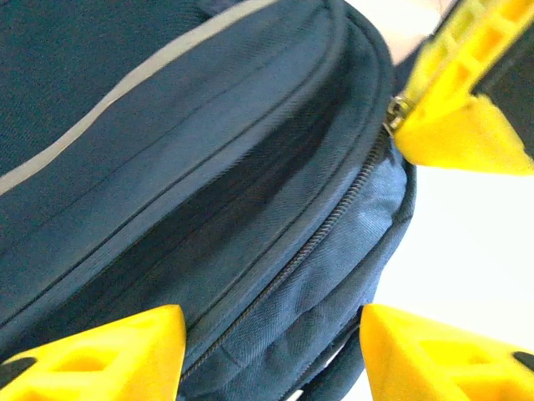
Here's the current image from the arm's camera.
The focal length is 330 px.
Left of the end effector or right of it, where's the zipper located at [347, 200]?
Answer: right
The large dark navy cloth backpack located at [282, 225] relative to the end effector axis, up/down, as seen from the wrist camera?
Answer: 0.018 metres up
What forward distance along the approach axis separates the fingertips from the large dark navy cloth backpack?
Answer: ~0.024 metres
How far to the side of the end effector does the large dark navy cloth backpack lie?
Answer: 0.003 metres to the right
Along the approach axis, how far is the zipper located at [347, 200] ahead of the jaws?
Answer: ~0.031 metres
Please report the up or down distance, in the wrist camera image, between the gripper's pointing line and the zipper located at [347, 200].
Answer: 0.024 metres up
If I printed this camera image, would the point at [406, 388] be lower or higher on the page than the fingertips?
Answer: lower
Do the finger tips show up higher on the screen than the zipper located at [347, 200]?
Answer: no
